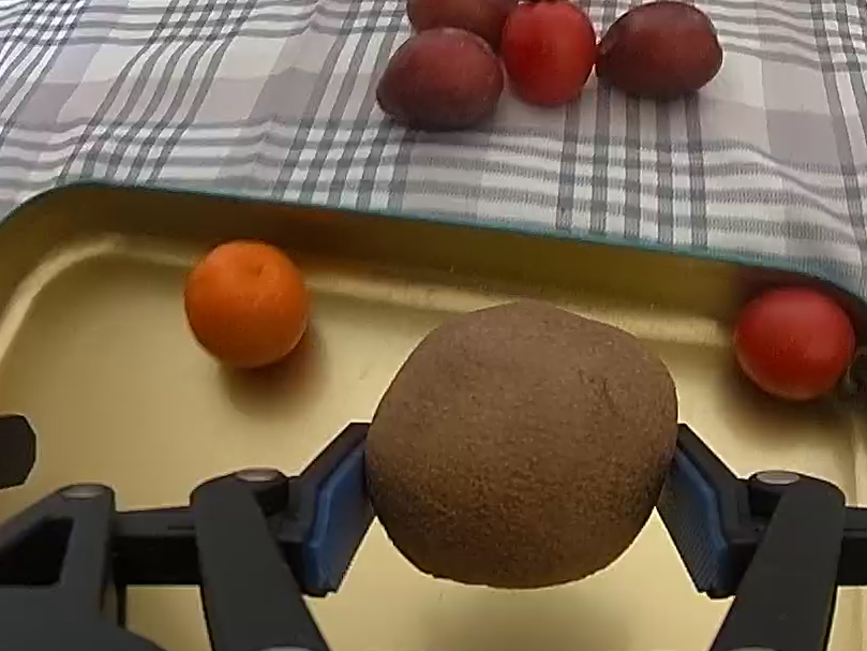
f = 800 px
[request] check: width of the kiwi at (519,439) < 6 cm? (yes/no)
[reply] yes
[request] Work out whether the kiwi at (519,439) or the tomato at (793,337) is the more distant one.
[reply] the tomato
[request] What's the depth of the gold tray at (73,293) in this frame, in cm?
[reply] 26.0 cm
